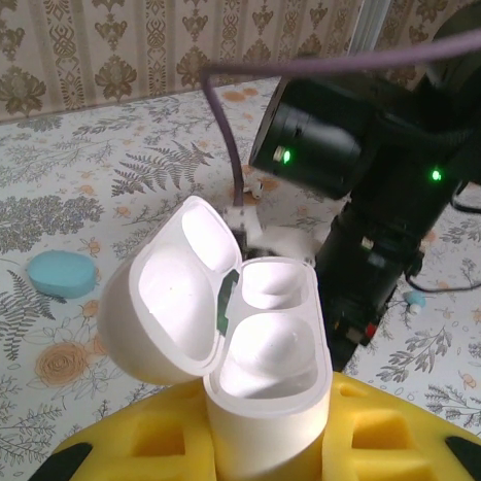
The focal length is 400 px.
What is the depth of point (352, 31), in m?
0.89
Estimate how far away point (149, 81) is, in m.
0.68
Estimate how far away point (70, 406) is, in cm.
31.3
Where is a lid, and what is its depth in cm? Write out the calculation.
Location: (166, 298)
Endpoints: (134, 255), (222, 343)
Size in pixels = √((222 - 134)² + (343 - 255)²) = 124 px
Physical size ≈ 2.1 cm
Depth = focal length × physical size / size in pixels = 400 × 2.1 / 124 = 6.8 cm
